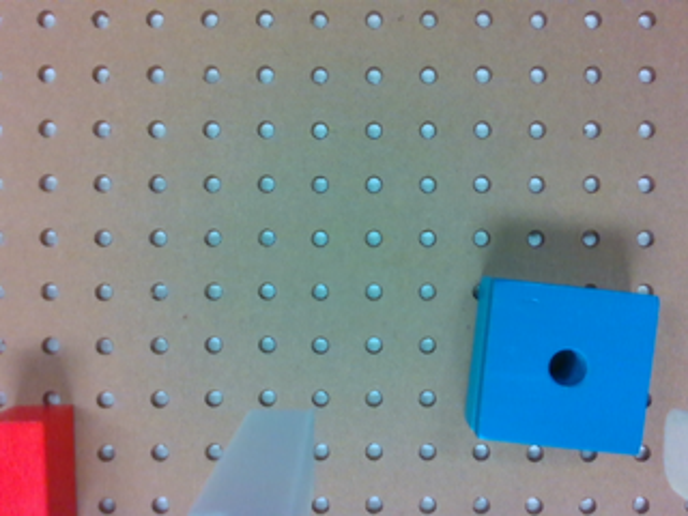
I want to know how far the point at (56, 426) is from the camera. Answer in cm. I'd say 29.8 centimetres.
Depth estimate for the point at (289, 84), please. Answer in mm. The depth is 310 millimetres.
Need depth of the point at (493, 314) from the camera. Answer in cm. Somewhere near 28.3 centimetres.
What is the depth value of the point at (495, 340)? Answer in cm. Roughly 28.3 centimetres.
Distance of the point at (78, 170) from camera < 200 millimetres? No
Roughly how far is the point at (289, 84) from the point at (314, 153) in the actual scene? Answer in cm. Estimated: 3.4 centimetres.
